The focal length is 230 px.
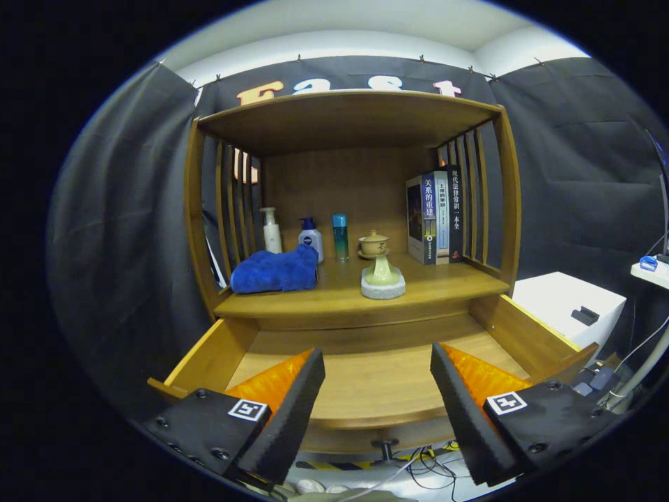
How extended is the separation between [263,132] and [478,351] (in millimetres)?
672

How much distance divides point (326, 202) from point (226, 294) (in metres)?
0.418

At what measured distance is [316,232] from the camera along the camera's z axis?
625 mm

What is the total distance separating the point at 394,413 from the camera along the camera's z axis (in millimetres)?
224

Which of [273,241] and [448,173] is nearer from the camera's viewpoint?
[448,173]

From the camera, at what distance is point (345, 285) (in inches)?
17.37

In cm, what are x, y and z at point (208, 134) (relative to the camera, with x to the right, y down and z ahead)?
(-27.9, -27.5, 35.7)

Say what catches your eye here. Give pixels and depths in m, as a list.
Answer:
- countertop (425, 287): 0.383 m
- little lidded cup (373, 244): 0.605 m
- drawer (369, 380): 0.307 m
- cabinet (507, 188): 0.305 m
- teal tube-shaped bottle (340, 238): 0.621 m
- white pump bottle (271, 231): 0.618 m

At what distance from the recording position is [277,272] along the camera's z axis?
416mm

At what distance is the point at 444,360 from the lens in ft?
0.345

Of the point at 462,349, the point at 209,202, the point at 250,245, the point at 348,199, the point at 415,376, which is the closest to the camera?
the point at 415,376

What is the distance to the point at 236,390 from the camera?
0.278ft

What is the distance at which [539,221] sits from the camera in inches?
34.40

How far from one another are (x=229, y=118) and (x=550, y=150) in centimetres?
150.0

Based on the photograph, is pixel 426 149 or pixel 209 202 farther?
pixel 209 202

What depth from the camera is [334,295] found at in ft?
1.292

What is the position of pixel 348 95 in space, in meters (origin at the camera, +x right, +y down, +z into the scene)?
(0.006, -0.293, 0.292)

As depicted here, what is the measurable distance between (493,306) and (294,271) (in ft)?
1.284
